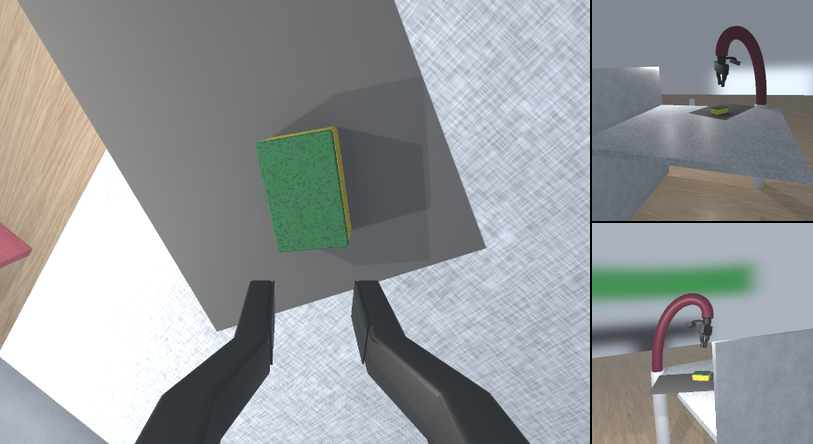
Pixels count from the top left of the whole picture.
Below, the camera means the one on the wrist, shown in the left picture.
Give me the range from the camera to the point at (228, 32). (Unit: cm) A rough figure will do. Leave out the unit.
Answer: 28
Need depth of the sponge at (305, 189) from the camera. (Unit: cm) A rough figure will do. Leave out the unit.
Answer: 27
Depth of the point at (97, 139) from the viewer in cm? A rough figure will do. Leave out the unit.
Answer: 107
If I'm looking through this camera, how far away is the point at (371, 226) in cm? A rough figure will do. Leave out the unit.
Answer: 31
